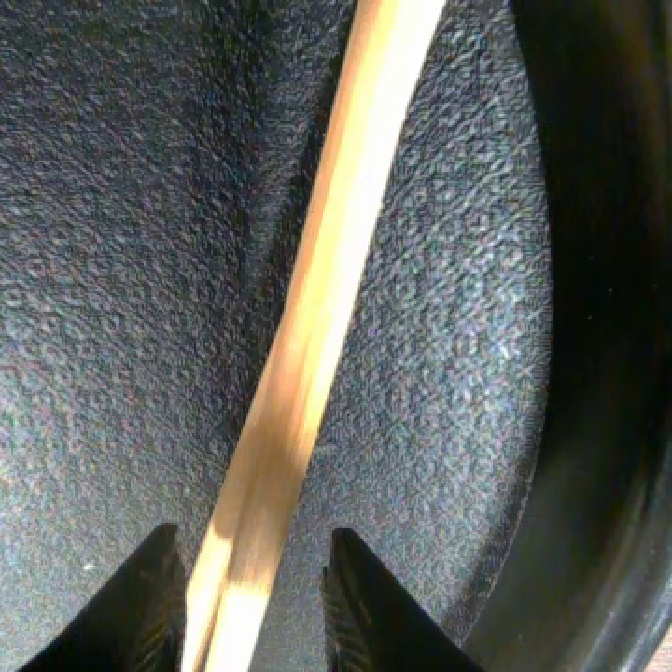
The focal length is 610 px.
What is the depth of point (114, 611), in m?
0.07
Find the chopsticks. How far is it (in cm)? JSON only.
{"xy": [312, 336], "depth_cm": 8.7}
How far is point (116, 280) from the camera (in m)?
0.09
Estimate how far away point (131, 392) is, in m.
0.10
